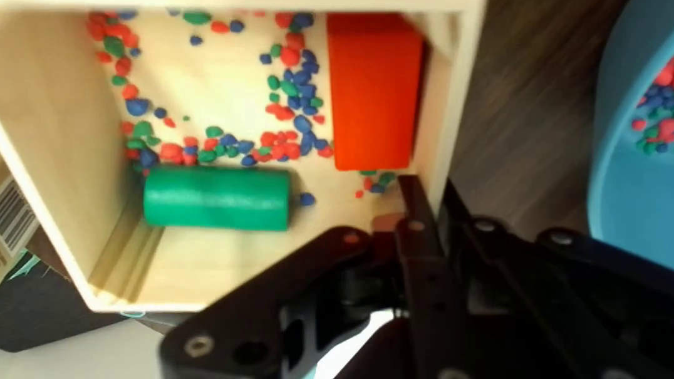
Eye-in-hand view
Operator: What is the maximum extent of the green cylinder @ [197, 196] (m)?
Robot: 0.061 meters.
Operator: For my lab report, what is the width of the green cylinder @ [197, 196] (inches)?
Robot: 1.0 inches.
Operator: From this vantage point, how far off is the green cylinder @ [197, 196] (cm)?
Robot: 19.6 centimeters.
